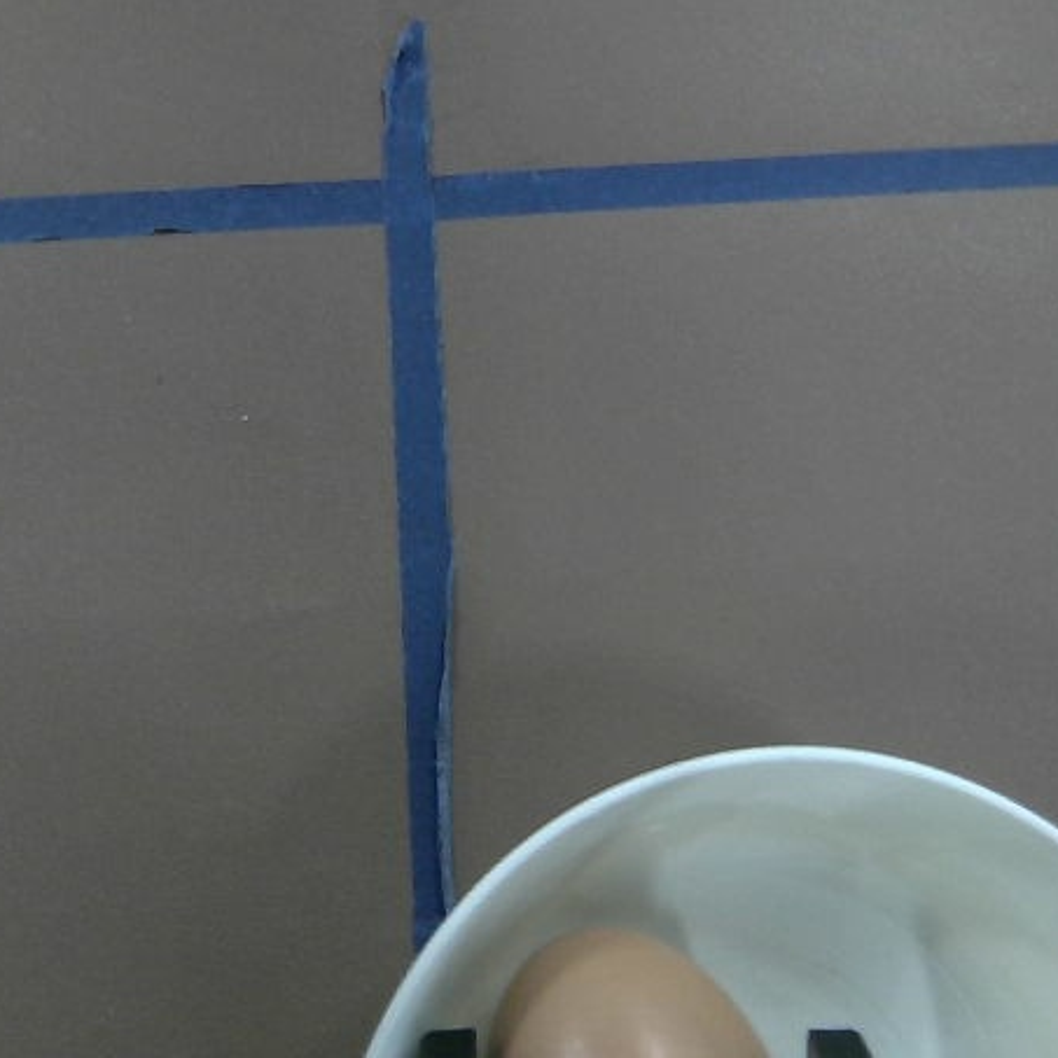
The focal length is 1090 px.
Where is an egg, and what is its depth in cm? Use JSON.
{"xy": [603, 993], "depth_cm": 16.2}
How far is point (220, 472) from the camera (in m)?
0.201
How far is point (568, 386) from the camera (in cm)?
20.8
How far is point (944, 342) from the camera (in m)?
0.214
